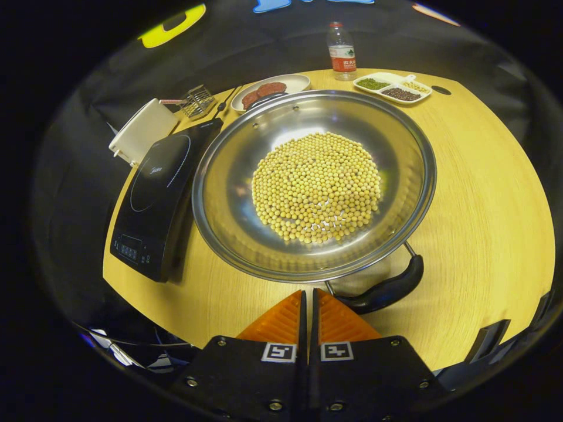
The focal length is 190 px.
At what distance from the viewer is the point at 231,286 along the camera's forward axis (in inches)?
8.60

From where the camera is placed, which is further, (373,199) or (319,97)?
(319,97)

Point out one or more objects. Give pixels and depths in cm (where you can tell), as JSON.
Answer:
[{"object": "pot", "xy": [314, 182], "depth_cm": 22.1}, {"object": "induction cooktop", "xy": [156, 191], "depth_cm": 27.9}, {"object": "desk", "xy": [482, 194]}]

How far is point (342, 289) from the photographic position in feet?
0.57

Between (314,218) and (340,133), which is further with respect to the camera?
(340,133)

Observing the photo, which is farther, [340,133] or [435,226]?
[340,133]

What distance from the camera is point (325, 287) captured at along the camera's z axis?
7.01 inches

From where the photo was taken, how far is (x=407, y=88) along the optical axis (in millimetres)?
257

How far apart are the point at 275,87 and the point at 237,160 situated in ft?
1.01

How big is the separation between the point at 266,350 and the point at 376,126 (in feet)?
0.87

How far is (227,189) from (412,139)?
0.23 meters

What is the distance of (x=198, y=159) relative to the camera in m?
0.28

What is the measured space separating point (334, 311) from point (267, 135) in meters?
0.26

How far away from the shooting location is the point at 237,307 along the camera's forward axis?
0.670 ft

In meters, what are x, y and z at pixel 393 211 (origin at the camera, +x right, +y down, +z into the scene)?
(0.110, 0.000, 0.163)

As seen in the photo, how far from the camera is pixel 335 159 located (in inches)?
8.80

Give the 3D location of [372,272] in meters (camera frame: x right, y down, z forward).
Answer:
(0.093, 0.074, 0.169)

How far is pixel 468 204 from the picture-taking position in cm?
14.9
